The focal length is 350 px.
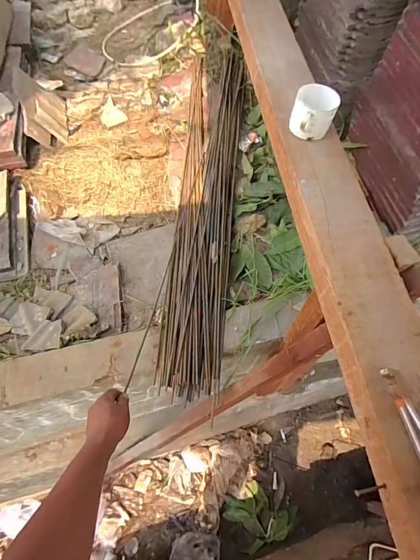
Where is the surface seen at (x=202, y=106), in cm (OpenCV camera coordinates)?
(-3.0, -65.4, 132.2)

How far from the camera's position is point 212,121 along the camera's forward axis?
1.27 m

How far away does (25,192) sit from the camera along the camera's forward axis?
44.09 inches

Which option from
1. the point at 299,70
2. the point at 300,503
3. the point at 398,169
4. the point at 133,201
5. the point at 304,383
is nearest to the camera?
the point at 299,70

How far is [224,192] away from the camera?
1122 mm

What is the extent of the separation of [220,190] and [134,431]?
87.5cm

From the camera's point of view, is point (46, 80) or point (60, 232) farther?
point (46, 80)

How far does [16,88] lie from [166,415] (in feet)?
4.21

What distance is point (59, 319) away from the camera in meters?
0.96

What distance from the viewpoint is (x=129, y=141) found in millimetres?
1280

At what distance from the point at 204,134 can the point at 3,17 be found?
2.855 feet

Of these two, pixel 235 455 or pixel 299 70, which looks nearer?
pixel 299 70

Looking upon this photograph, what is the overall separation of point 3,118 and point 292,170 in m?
1.03

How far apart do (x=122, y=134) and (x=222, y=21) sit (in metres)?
0.60

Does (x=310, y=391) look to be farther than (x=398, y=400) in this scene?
Yes

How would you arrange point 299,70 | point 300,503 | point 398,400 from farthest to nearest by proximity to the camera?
1. point 300,503
2. point 299,70
3. point 398,400

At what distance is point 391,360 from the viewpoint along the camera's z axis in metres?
0.48

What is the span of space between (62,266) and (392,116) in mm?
1031

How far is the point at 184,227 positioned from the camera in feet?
3.43

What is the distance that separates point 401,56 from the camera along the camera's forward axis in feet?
2.92

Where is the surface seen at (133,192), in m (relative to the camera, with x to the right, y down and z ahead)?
(-0.265, -0.303, 1.211)

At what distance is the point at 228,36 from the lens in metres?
1.39

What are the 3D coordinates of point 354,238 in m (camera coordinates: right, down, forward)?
(0.239, -0.069, 0.580)
